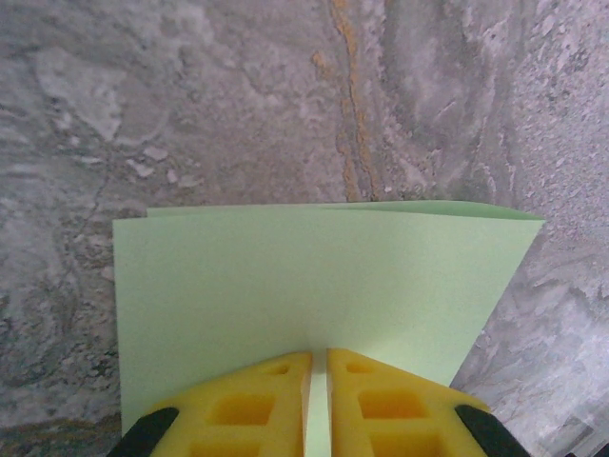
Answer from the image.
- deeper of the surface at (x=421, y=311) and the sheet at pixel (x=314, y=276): the surface at (x=421, y=311)
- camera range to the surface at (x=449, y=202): 0.092 m
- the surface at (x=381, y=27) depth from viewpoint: 0.061 m
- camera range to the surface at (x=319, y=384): 0.099 m
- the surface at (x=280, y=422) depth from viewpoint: 0.059 m
